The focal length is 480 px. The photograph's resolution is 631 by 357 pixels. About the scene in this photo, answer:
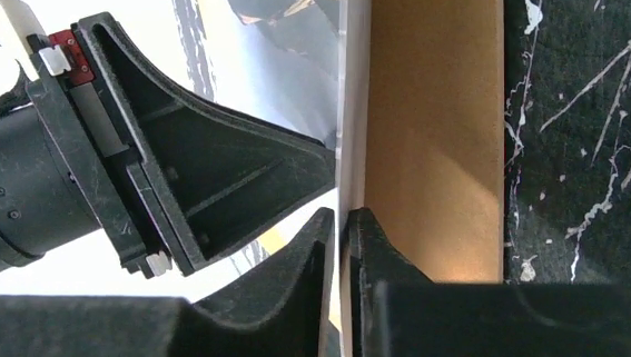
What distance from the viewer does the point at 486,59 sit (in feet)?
0.435

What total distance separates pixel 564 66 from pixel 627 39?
0.018 meters

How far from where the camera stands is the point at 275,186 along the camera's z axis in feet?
0.687

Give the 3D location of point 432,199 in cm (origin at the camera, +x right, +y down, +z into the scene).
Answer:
(4.5, 0.8, 18.1)

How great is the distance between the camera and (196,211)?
0.198 meters

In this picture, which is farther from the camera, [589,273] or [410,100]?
[410,100]

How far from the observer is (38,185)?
0.181m

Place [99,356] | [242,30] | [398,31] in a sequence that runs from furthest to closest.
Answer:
[242,30] > [398,31] > [99,356]

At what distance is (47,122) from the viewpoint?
0.558ft

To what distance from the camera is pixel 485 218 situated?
15.6cm

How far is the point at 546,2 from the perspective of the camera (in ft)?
0.375

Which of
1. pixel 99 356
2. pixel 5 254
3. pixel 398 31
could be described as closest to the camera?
pixel 99 356

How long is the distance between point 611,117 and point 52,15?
500 mm

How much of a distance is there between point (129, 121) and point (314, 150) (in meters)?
0.075

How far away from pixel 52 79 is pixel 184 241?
71mm

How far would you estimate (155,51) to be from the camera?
0.519m

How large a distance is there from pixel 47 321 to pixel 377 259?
0.231 feet

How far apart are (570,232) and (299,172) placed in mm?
115

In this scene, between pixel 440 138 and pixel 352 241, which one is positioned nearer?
pixel 352 241

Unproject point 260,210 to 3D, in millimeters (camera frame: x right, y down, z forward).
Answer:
(-22, 14, 210)

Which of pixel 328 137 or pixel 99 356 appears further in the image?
pixel 328 137

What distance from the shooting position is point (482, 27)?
0.426 ft

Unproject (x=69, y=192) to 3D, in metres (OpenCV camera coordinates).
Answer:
(-0.088, 0.005, 0.184)
